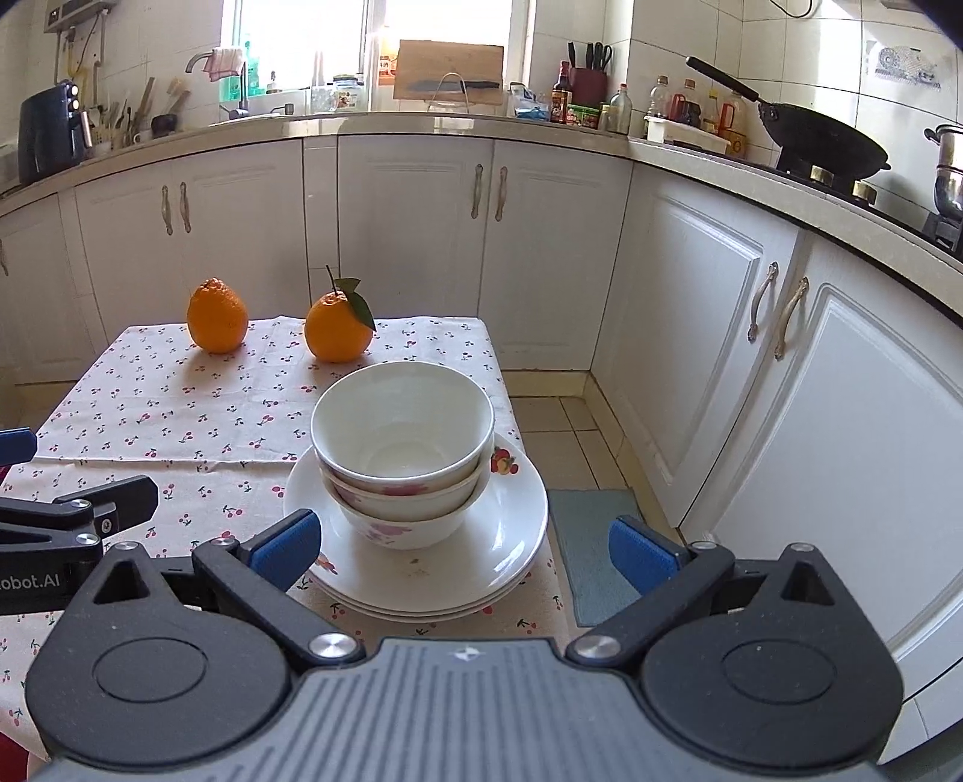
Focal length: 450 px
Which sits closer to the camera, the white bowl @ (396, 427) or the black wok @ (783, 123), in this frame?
the white bowl
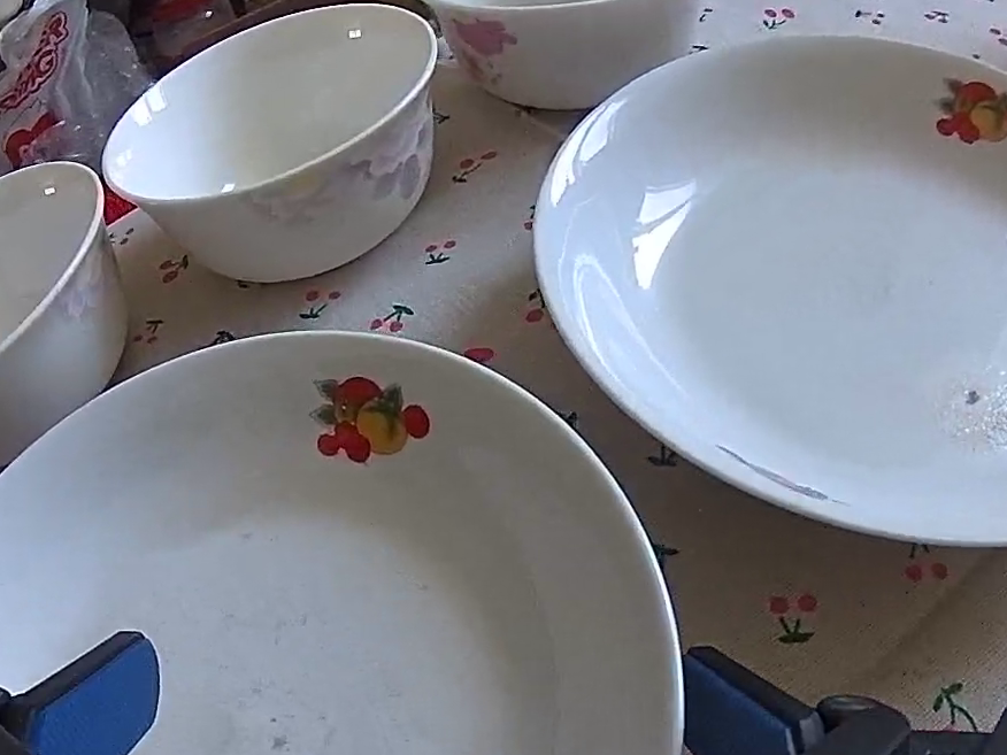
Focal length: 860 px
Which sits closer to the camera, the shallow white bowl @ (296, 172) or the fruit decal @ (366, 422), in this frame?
the fruit decal
